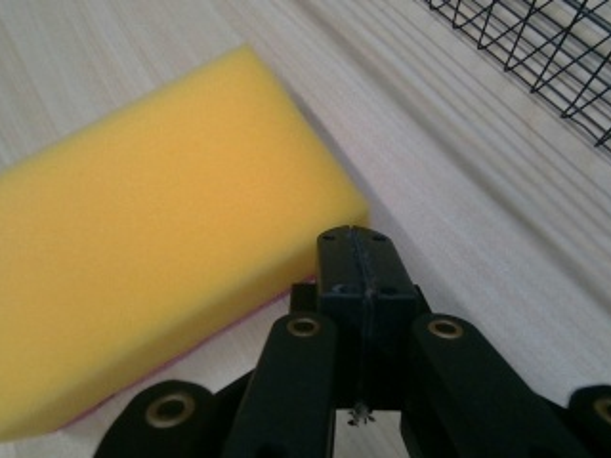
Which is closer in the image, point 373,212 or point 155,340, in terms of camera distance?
point 155,340

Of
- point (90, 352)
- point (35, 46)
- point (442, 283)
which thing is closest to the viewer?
point (90, 352)

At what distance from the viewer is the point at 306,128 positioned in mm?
117

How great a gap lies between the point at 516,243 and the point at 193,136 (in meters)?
0.101

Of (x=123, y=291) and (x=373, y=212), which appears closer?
(x=123, y=291)

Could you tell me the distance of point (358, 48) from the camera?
15.9cm

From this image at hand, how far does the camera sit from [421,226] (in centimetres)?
13.1

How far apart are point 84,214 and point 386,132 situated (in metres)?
0.099

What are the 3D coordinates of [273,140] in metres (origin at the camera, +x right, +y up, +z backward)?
(-0.009, 0.025, -0.116)

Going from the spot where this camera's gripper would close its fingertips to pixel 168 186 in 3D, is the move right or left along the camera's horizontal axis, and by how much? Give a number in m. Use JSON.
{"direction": "left", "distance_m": 0.047}

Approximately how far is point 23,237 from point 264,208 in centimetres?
6.8

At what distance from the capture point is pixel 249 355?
4.84 inches

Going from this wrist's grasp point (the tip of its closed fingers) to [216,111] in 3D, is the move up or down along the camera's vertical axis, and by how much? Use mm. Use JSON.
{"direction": "up", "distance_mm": 41}

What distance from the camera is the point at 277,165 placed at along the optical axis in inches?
4.43

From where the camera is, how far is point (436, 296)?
123mm

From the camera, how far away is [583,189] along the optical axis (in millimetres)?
128

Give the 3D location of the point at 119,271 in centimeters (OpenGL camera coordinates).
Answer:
(-4.8, -1.1, -10.7)

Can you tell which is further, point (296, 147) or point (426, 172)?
point (426, 172)

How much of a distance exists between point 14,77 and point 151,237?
0.131 meters

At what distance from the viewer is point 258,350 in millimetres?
123

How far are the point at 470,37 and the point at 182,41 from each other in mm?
115

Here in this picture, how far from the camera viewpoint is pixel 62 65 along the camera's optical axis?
0.178 meters

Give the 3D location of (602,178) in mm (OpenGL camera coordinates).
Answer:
(93, 16, -129)

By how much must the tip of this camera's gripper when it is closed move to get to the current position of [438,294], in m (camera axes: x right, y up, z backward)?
(0.030, -0.013, -0.011)

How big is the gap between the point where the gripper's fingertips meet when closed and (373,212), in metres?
0.028

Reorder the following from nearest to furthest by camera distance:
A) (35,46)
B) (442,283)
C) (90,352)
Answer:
(90,352) → (442,283) → (35,46)

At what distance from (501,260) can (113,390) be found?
11.9 cm
